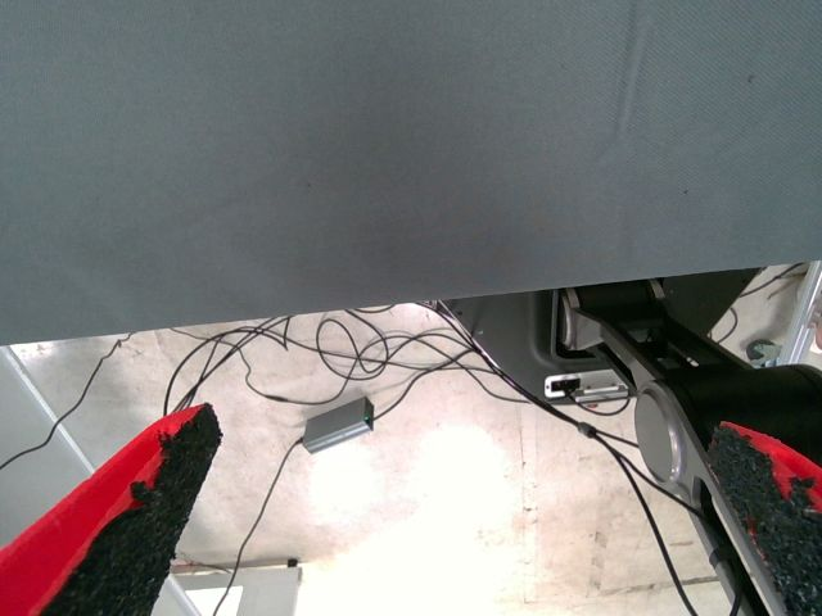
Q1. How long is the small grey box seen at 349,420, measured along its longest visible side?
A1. 0.23m.

